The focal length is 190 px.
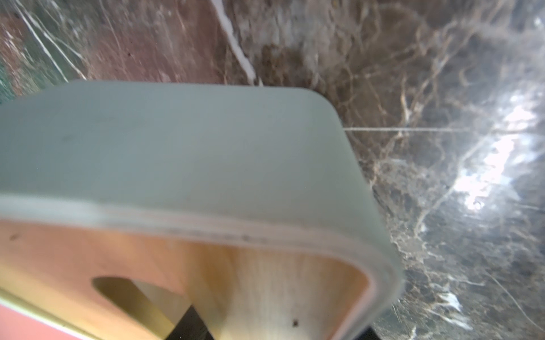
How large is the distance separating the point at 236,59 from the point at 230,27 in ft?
0.038

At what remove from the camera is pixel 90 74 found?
0.153 m

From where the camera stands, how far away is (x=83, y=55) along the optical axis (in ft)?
0.466

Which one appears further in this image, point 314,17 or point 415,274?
point 415,274

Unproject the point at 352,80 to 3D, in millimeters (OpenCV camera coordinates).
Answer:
(33, -35, 77)

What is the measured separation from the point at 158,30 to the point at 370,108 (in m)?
0.113

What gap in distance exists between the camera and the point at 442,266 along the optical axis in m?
0.114

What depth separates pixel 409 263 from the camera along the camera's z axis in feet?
0.407

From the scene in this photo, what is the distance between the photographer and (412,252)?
0.386ft

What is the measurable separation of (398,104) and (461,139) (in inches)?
1.04

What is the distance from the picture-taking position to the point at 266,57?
86 mm

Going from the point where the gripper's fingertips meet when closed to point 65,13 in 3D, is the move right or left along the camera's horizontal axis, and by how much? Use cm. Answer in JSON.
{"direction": "left", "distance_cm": 13.4}

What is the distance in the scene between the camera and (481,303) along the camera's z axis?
4.64 inches

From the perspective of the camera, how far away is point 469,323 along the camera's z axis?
0.438 feet

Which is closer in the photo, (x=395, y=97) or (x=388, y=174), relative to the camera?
(x=395, y=97)

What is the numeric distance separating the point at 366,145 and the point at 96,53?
187 mm

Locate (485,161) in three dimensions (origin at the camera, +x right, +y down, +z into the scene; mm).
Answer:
(84, -5, 74)

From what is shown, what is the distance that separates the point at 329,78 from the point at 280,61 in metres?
0.023

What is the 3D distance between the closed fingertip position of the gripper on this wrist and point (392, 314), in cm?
14.9

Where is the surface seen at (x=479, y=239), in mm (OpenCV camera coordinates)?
(103, 29, 94)

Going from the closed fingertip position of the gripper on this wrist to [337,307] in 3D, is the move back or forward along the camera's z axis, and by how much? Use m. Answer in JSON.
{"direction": "back", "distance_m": 0.039}

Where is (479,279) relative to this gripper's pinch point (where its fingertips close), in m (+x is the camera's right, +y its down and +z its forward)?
(0.118, 0.005, 0.013)

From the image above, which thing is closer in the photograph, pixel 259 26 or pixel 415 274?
pixel 259 26

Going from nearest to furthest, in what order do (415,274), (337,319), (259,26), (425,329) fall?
(337,319), (259,26), (415,274), (425,329)

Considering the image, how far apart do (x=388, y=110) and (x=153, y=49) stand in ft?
0.422

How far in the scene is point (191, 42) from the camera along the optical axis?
0.320ft

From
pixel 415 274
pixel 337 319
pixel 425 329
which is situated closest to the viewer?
pixel 337 319
